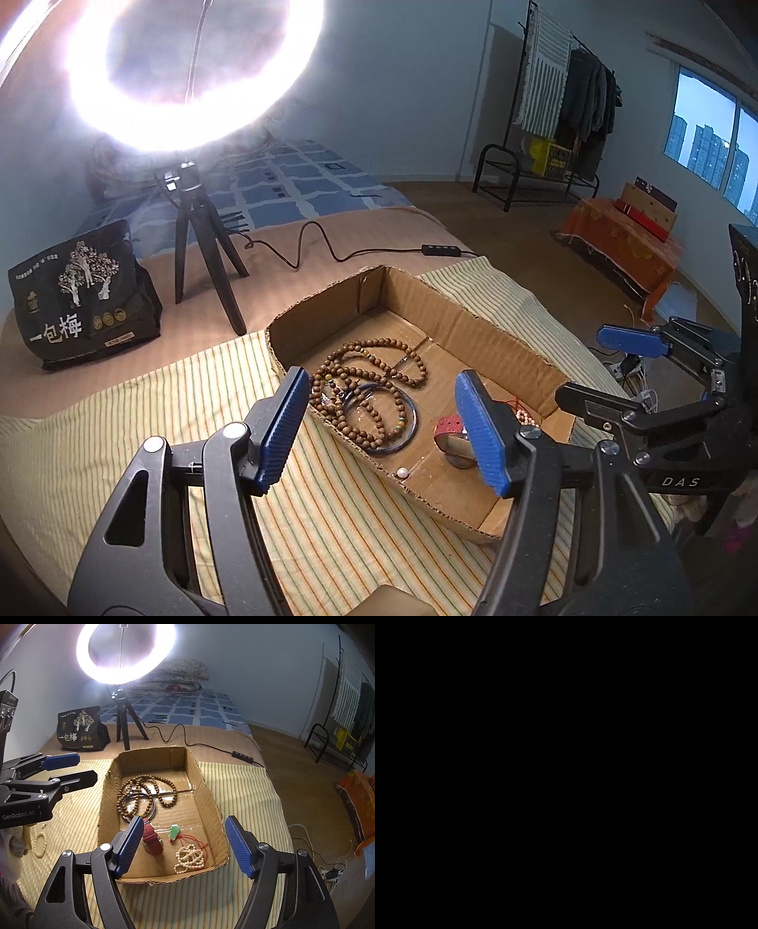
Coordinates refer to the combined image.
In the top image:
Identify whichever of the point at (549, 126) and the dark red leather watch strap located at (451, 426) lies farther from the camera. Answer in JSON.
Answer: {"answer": "point at (549, 126)"}
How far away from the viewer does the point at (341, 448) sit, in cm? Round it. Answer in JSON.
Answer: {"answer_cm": 23}
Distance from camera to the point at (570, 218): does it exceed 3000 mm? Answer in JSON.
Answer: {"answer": false}
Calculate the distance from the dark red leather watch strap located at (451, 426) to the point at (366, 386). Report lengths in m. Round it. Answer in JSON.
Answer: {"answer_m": 0.10}
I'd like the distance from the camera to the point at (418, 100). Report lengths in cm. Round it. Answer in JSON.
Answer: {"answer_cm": 149}
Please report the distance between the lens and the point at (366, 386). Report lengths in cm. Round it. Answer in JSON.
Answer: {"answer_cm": 27}
